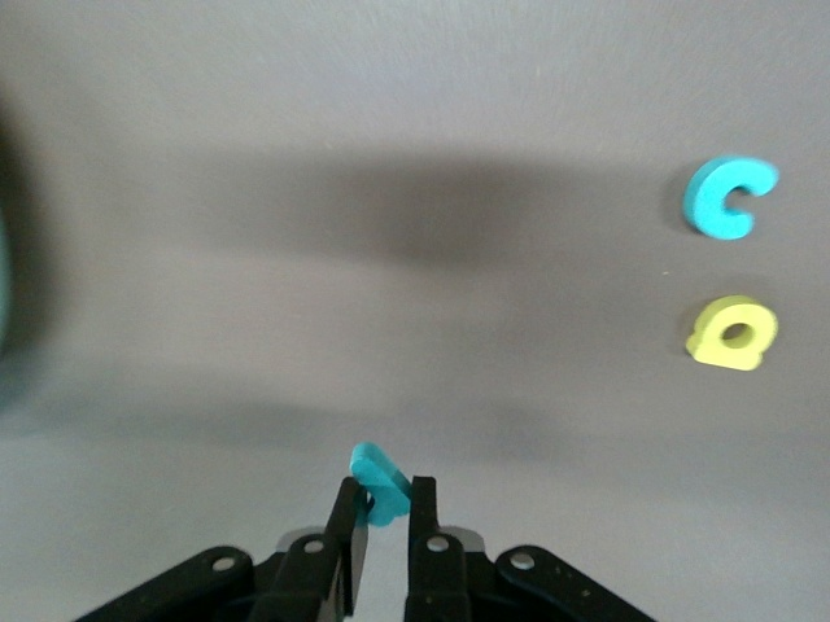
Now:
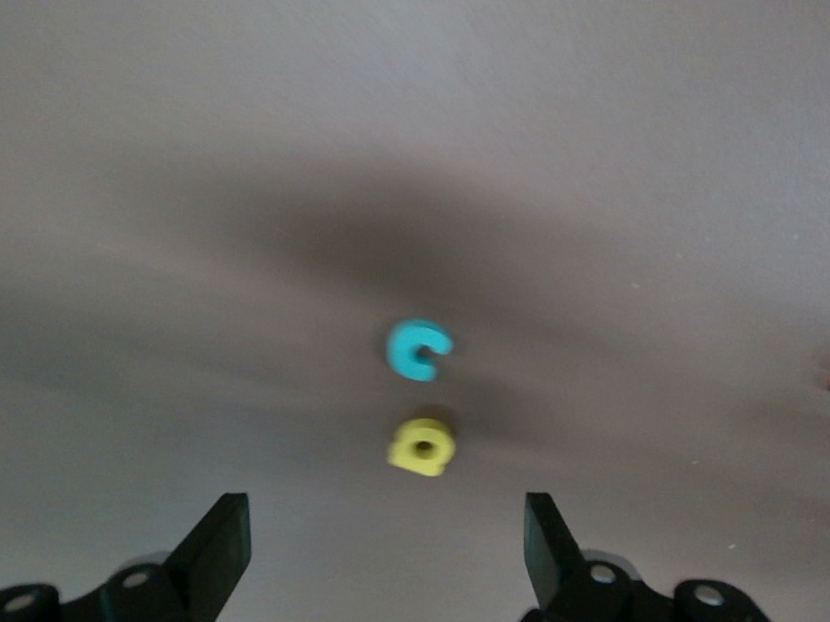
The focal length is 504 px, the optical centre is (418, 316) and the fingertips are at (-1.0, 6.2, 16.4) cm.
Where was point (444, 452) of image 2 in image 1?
[762, 335]
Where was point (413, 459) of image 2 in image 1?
[725, 350]
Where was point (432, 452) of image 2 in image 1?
[748, 336]
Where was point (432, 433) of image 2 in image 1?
[746, 311]
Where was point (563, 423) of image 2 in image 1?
out of view
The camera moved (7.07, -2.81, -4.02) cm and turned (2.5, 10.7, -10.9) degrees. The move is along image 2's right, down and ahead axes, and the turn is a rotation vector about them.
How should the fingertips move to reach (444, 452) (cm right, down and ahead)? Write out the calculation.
Same point in image 1: (762, 335)
Lens distortion: small
Without the rotation = (762, 335) rotated by (-2.5, -10.7, 10.9) degrees = (630, 404)
Shift in x = 630 - 444 = 186 px
Pixels from centre = 630 - 418 = 212 px
Depth = (focal length * move right - pixels from centre * move ahead) / shift = (504 * 7.07 - 212 * (-4.02)) / 186 = (3563.28 - (-852.24)) / 186 = 4415.52 / 186 = 23.7 cm
Right of the camera = (x - centre x) * depth / focal length = (444 - 418) * 23.7 / 504 = 1.2 cm
Down from the camera = (y - centre y) * depth / focal length = (452 - 316) * 23.7 / 504 = 6.4 cm
Offset = (right, down, depth) - fingertips = (1.2, 6.4, 23.7) - (-1.0, 6.2, 16.4) = (2.2, 0.2, 7.3) cm
Would closing now pinch that exact spot? no
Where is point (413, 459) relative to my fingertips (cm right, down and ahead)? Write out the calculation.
Same point in image 1: (725, 350)
Lens distortion: small
Without the rotation = (725, 350) rotated by (-2.5, -10.7, 10.9) degrees = (597, 413)
Shift in x = 597 - 413 = 184 px
Pixels from centre = 597 - 418 = 179 px
Depth = (focal length * move right - pixels from centre * move ahead) / shift = (504 * 7.07 - 179 * (-4.02)) / 184 = (3563.28 - (-719.58)) / 184 = 4282.86 / 184 = 23.3 cm
Right of the camera = (x - centre x) * depth / focal length = (413 - 418) * 23.3 / 504 = -0.2 cm
Down from the camera = (y - centre y) * depth / focal length = (459 - 316) * 23.3 / 504 = 6.6 cm
Offset = (right, down, depth) - fingertips = (-0.2, 6.6, 23.3) - (-1.0, 6.2, 16.4) = (0.8, 0.4, 6.9) cm
Would closing now pinch that exact spot? no
